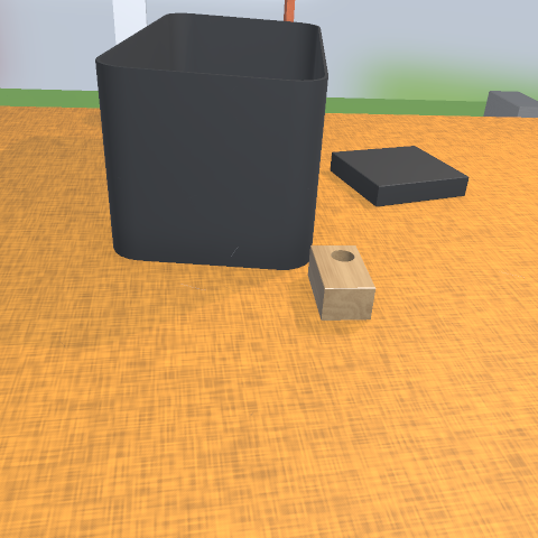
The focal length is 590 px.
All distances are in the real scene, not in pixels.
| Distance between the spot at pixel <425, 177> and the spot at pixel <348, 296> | 0.313 m |
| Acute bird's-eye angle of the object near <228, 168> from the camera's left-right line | 87 degrees |
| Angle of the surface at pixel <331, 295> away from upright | 0 degrees |
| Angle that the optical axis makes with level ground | 30 degrees |
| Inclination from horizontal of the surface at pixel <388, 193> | 90 degrees |
